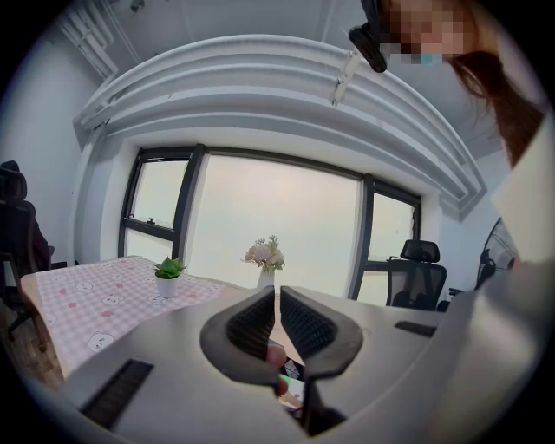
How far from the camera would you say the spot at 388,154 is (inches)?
35.2 in.
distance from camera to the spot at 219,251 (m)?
1.119 m.
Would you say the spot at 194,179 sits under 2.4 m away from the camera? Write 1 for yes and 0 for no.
1
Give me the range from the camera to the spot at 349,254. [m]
1.162 m.
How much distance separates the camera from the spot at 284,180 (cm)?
117.1 cm.
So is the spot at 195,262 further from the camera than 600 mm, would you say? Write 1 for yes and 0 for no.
1
